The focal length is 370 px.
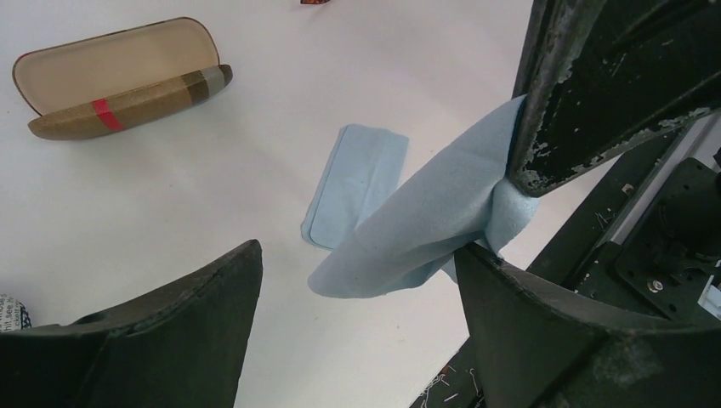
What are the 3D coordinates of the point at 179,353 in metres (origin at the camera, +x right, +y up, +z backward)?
(-0.042, -0.033, -0.083)

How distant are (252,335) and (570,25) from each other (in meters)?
0.262

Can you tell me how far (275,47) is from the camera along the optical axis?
1.331 ft

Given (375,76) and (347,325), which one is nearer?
(347,325)

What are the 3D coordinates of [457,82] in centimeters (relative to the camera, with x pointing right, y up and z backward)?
(10.8, 14.4, -41.9)

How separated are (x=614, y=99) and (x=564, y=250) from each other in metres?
0.303

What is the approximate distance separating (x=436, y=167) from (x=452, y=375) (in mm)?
215

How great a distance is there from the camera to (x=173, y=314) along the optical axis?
8.0cm

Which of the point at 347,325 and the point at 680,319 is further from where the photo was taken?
the point at 680,319

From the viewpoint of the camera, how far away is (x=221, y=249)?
0.291 meters

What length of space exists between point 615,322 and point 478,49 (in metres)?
0.454

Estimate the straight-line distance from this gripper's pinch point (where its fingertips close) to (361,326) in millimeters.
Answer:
148

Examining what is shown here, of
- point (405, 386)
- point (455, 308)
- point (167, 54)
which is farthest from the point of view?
point (167, 54)

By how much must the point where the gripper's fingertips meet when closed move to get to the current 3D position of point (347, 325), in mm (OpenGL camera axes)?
(-10, -72, -127)

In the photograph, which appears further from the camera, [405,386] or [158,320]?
[405,386]

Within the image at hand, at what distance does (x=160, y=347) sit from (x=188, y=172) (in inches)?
10.76

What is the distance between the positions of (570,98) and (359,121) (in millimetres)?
307

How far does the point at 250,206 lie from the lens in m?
0.311

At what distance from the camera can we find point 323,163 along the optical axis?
0.342 m

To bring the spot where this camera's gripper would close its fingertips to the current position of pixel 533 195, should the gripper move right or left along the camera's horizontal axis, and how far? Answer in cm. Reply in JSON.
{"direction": "right", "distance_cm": 4.6}

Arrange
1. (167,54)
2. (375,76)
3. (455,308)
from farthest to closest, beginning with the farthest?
1. (375,76)
2. (167,54)
3. (455,308)

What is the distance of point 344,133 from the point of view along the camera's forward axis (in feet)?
1.184

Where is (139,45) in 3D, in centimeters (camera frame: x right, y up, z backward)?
(-19.5, 14.1, -31.6)

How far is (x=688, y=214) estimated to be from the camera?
0.323m

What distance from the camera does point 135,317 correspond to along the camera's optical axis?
0.244 feet

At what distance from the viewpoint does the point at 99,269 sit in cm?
27.0

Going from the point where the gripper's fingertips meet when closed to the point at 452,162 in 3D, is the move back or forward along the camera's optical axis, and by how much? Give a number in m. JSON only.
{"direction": "back", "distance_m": 0.042}
